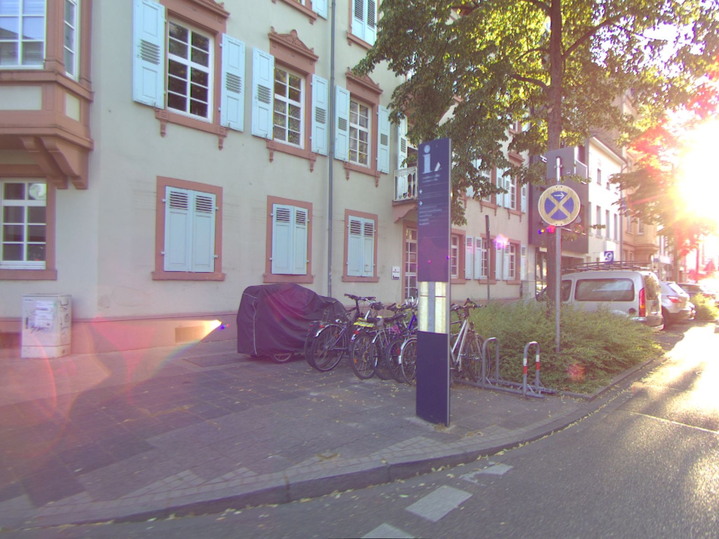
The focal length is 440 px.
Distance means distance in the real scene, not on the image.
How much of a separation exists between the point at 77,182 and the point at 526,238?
60.2 ft

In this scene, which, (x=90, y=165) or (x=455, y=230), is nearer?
(x=90, y=165)

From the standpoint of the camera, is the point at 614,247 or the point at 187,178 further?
the point at 614,247

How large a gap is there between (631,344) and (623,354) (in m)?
0.54

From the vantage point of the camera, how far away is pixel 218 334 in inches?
380

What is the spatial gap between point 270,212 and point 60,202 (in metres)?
4.03

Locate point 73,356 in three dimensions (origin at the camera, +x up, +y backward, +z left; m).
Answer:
(-1.40, -7.59, 4.74)

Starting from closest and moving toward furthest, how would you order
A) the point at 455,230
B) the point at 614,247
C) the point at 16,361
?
the point at 16,361, the point at 455,230, the point at 614,247

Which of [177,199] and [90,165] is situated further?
[177,199]

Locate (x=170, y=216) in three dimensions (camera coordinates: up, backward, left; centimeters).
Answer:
(101, -897, 374)

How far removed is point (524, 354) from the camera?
268 inches

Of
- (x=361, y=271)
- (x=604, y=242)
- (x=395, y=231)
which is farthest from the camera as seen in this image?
(x=604, y=242)

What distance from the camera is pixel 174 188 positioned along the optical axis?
8.98 metres

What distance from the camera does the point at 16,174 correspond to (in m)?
8.35

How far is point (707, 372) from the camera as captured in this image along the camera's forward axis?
280 inches

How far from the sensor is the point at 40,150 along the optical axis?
756cm

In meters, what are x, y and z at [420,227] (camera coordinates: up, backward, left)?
(0.42, -4.61, -0.64)

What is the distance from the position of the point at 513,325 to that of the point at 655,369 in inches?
109

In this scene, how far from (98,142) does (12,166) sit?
159 centimetres

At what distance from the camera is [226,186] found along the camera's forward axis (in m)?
9.79

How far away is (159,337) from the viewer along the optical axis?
28.8 feet

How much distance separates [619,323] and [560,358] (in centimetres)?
329

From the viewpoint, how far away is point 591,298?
10953mm
